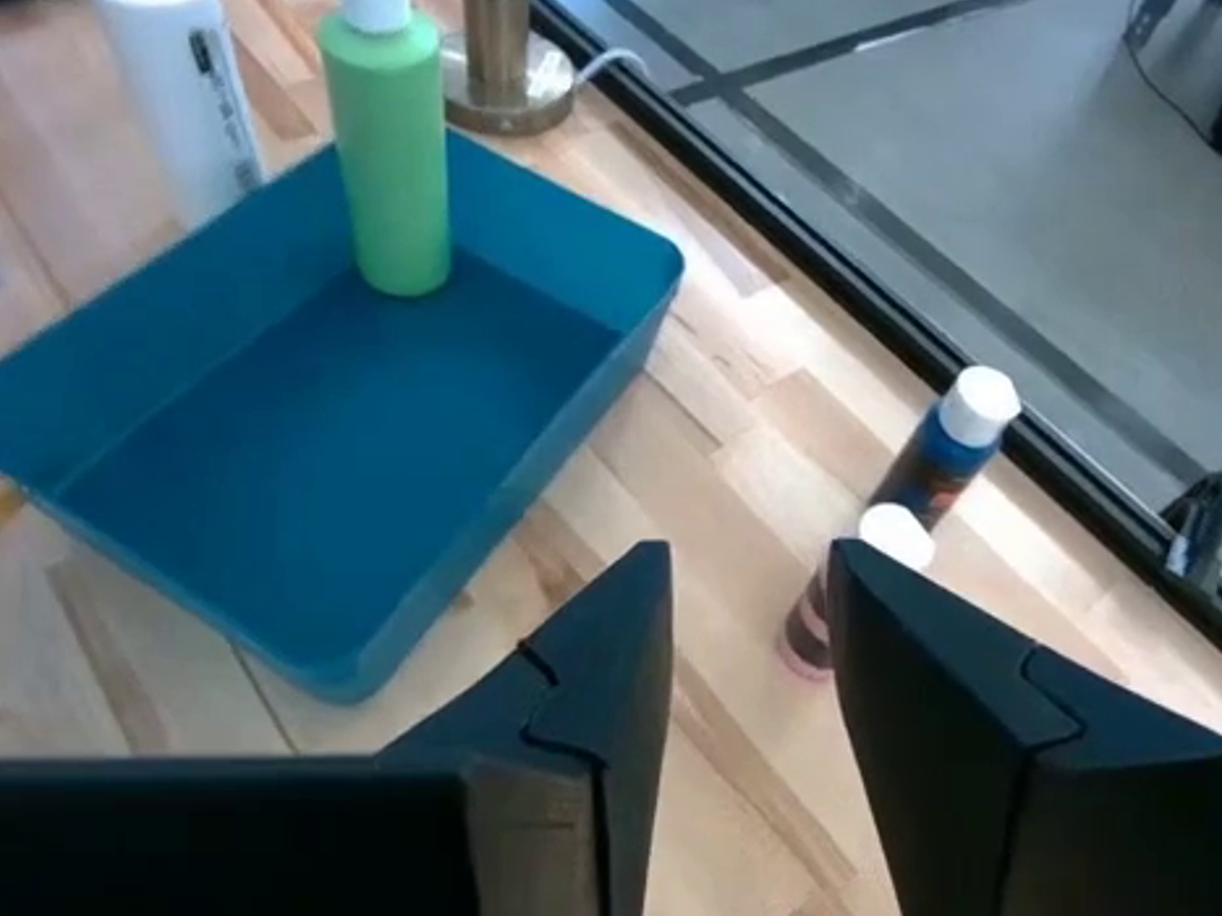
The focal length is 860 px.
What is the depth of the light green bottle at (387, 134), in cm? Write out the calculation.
Actual size ≈ 4.7 cm
Endpoints: (335, 138), (442, 130)
Apparent size = √((442 − 335)² + (138 − 130)²) = 107 px
Distance from the camera = focal length × actual size ÷ apparent size = 860 × 4.7 ÷ 107 = 37.8 cm
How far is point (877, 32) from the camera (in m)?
2.428
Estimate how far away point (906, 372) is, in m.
0.485
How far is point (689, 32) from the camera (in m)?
2.261
